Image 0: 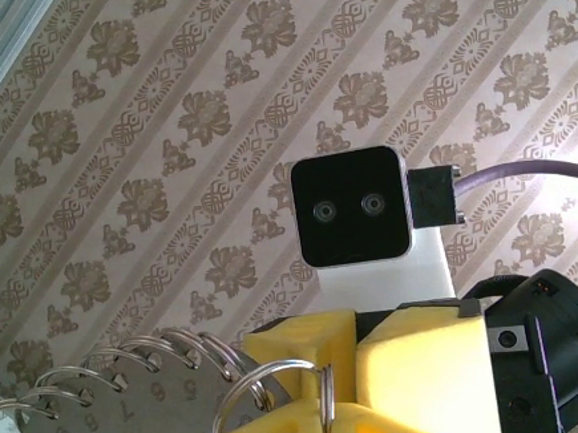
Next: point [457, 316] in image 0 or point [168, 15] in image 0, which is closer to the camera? Point [457, 316] in image 0.
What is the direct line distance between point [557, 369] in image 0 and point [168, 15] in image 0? 59 cm.
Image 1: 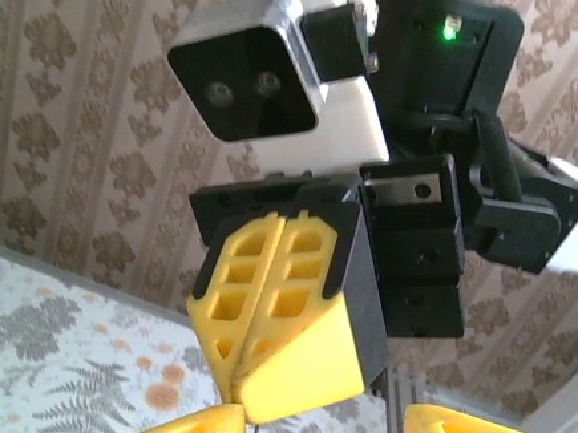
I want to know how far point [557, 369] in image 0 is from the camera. 22 cm.
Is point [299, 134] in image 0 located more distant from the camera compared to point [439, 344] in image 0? Yes.
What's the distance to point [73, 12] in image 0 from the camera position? 66 cm.
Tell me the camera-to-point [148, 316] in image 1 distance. 74 cm.
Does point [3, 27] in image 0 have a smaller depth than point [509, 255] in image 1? No.
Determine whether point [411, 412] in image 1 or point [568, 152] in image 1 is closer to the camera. Point [411, 412] in image 1.
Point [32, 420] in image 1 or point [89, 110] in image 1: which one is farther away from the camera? Point [89, 110] in image 1.
